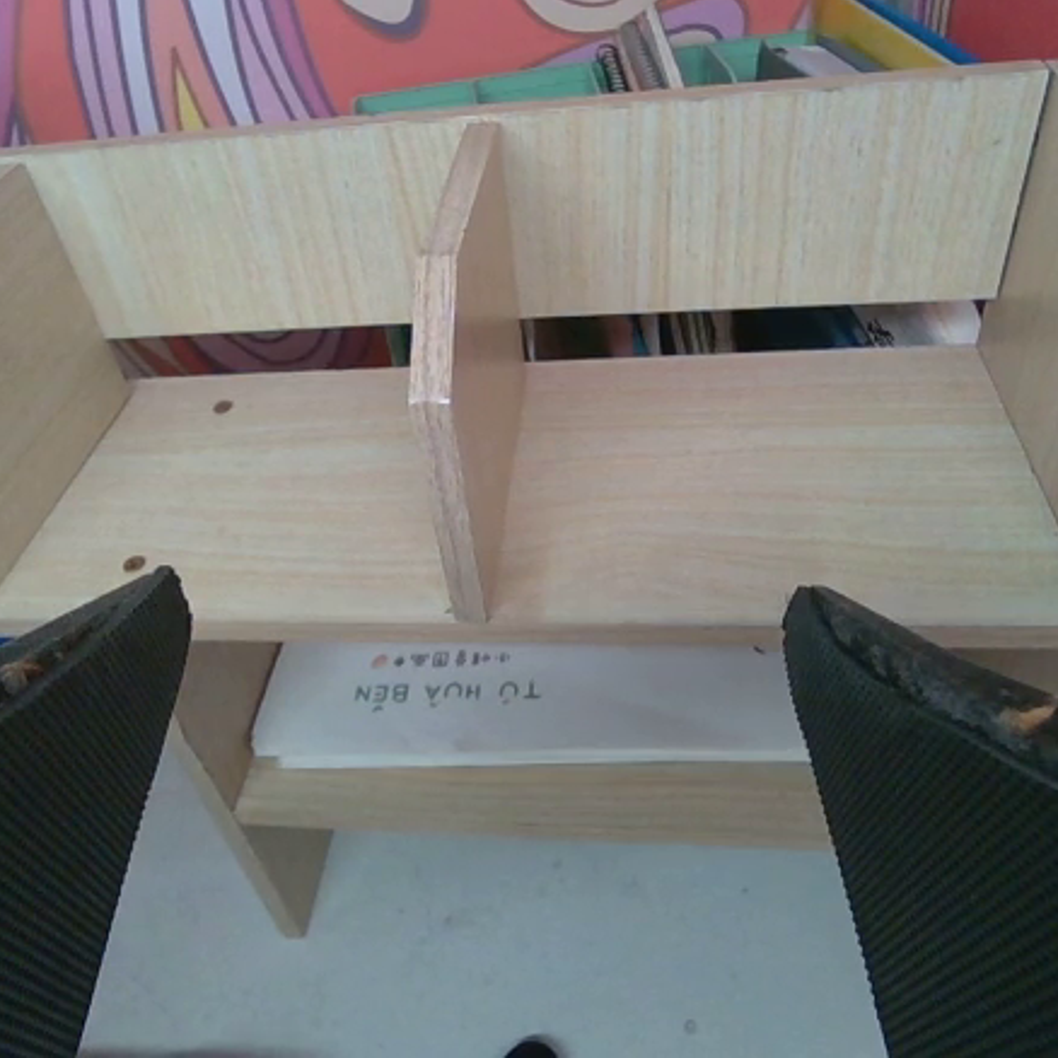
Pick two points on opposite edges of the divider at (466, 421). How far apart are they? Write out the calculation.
Actual span ≈ 16.5 cm
Opposite edges: (466, 129), (466, 619)
Span in the image = 619 − 129 = 490 px
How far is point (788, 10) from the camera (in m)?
0.642
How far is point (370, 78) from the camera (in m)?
0.654
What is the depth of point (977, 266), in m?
0.347
